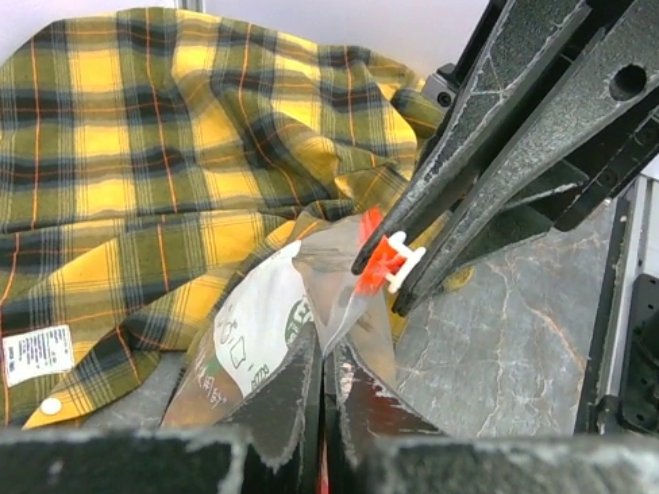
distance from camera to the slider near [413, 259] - 136 millimeters
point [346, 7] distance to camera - 752 millimeters
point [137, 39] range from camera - 666 millimeters
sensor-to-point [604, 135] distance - 158 millimeters
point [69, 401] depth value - 369 millimeters
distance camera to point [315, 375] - 103 millimeters
